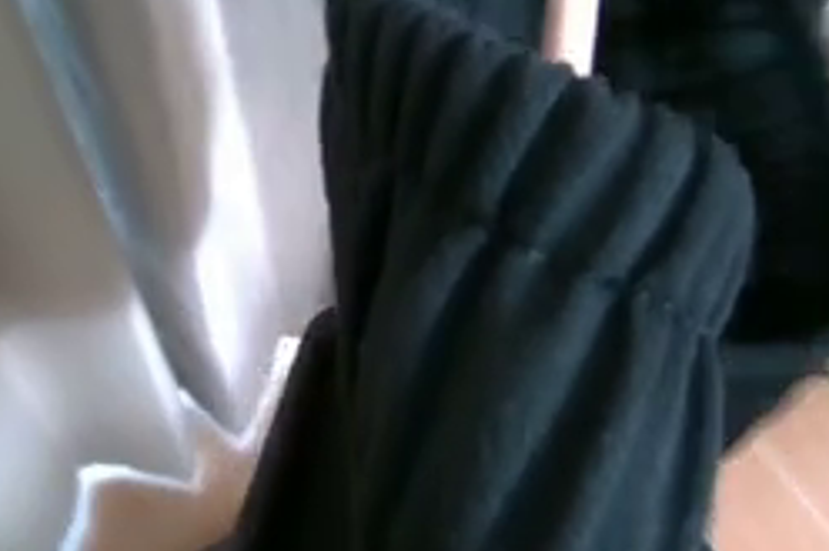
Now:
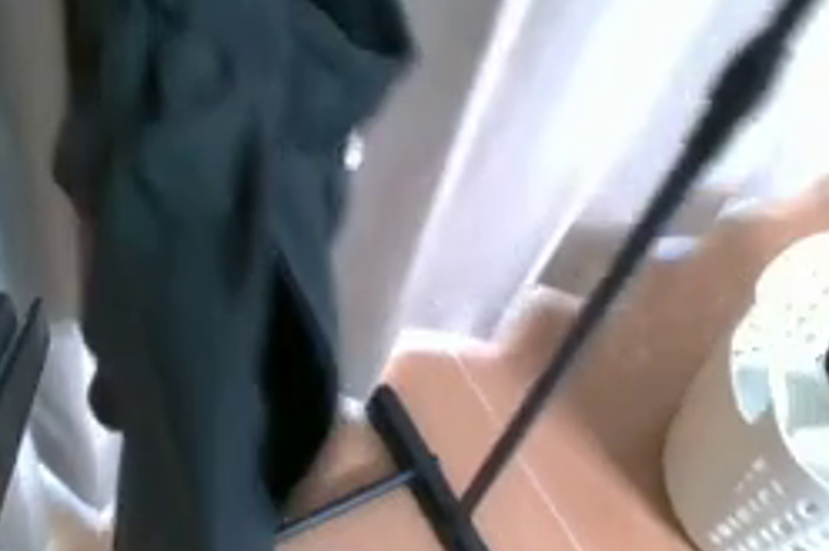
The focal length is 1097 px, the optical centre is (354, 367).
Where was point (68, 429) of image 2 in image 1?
[191, 350]
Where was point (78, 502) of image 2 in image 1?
[215, 424]
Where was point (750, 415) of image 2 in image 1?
out of view
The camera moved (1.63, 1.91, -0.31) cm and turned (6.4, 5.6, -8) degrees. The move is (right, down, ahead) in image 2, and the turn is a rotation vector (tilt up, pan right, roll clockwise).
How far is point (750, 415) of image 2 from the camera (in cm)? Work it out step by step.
Match in image 1: out of view, so can't triangulate
Depth by eye: about 115.8 cm
